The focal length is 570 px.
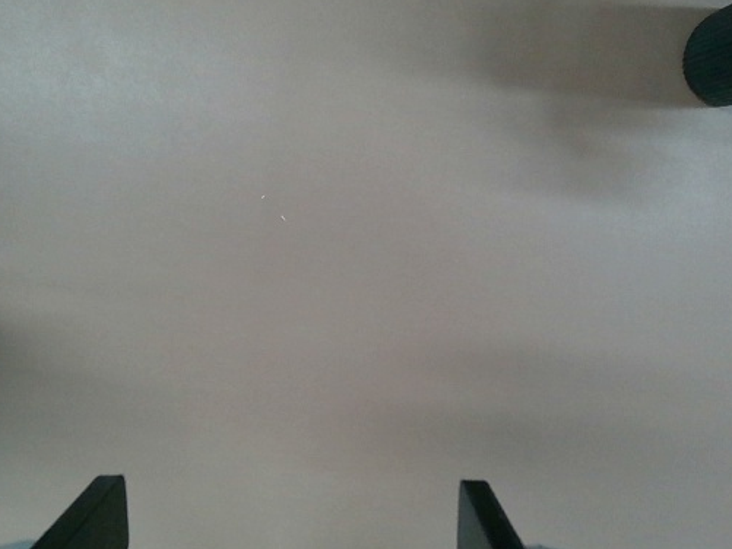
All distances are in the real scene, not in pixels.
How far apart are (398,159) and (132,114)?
27.3 cm

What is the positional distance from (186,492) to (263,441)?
110mm

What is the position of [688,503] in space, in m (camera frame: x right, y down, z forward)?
(0.383, 0.272, 0.680)

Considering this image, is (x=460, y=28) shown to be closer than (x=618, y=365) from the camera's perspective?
Yes

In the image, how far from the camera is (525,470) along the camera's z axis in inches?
25.91

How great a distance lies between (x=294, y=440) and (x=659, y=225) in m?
0.462

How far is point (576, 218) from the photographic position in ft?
2.013

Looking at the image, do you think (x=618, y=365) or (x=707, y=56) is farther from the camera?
(x=618, y=365)

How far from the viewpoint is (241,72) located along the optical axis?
1.845 ft

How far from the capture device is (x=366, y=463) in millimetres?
642

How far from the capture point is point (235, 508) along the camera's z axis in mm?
640

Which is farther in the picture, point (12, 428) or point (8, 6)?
point (12, 428)

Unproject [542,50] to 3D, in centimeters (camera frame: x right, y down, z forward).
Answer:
(17.7, -22.6, 58.2)

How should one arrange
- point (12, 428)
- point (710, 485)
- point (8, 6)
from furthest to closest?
1. point (710, 485)
2. point (12, 428)
3. point (8, 6)

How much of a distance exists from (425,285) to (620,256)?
0.213m

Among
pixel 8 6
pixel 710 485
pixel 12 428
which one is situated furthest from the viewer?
pixel 710 485

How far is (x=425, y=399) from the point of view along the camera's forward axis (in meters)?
0.635

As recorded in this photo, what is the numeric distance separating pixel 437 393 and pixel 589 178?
28.1 cm

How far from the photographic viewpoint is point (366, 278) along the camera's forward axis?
0.606m

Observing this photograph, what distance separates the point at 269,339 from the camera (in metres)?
0.610

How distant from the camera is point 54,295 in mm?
584

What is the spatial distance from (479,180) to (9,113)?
0.484m

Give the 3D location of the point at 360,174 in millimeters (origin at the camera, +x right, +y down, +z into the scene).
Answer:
(-7, -103, 588)
